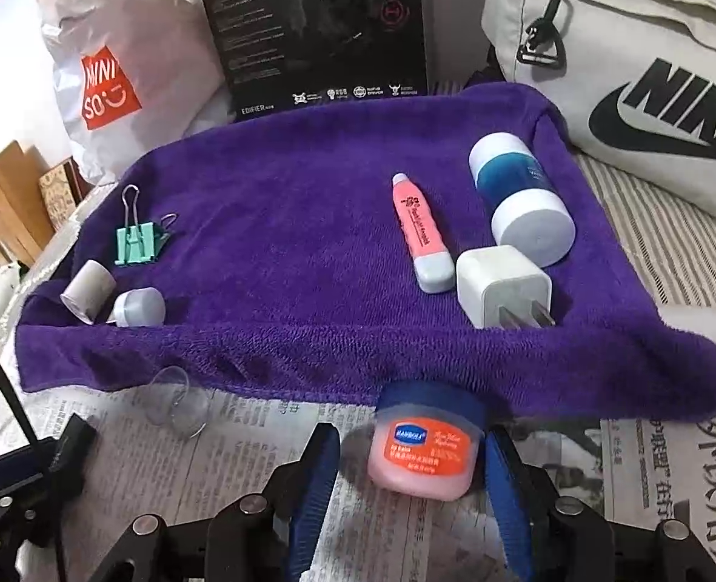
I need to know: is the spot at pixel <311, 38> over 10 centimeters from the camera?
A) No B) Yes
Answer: B) Yes
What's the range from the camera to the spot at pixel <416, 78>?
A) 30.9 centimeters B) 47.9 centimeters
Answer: A) 30.9 centimeters
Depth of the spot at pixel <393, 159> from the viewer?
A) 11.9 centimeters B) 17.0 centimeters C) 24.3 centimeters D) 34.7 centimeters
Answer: C) 24.3 centimeters
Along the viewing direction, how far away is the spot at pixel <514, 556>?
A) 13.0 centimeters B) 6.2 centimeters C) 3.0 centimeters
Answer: B) 6.2 centimeters
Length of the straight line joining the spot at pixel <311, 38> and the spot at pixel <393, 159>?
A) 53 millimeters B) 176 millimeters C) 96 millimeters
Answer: B) 176 millimeters
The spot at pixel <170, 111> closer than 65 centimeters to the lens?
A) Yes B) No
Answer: A) Yes
